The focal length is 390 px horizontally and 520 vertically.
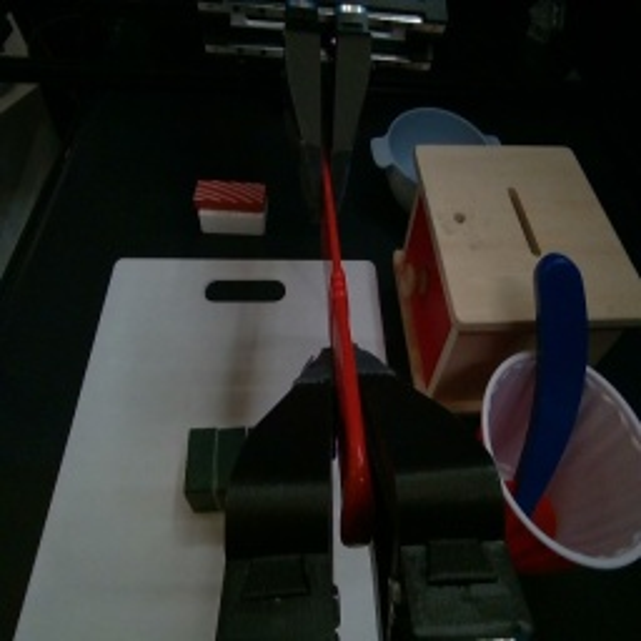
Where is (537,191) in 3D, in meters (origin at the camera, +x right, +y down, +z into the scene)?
(0.171, -0.078, 0.310)

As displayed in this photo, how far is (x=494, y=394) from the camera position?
244 millimetres

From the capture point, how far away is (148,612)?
26.5 cm

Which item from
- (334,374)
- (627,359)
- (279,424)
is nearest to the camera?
(279,424)

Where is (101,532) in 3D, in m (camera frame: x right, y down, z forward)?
(-0.163, 0.116, 0.285)

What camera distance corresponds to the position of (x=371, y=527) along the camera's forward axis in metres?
0.092

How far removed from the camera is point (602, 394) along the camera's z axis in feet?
0.804

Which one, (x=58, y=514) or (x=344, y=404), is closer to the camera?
(x=344, y=404)

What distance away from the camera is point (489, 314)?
0.253 m

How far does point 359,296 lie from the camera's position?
39.1 centimetres

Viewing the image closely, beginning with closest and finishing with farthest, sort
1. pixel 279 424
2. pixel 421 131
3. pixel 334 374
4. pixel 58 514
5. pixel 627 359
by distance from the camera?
pixel 279 424 < pixel 334 374 < pixel 58 514 < pixel 627 359 < pixel 421 131

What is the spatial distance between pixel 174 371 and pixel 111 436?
62mm

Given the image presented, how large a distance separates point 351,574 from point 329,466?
236 millimetres

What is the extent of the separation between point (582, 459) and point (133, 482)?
32.3 centimetres

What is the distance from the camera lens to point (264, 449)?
0.266 feet

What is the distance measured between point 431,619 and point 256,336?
31.3cm

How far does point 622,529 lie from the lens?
22.0 centimetres

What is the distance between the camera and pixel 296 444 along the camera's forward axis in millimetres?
82

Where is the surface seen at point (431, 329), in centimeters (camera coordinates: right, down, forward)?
(8.8, 0.5, 31.5)

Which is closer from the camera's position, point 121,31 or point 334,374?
point 334,374

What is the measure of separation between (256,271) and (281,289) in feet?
0.101

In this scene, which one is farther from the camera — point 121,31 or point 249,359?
point 121,31

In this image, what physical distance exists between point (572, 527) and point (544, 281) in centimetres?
12.8
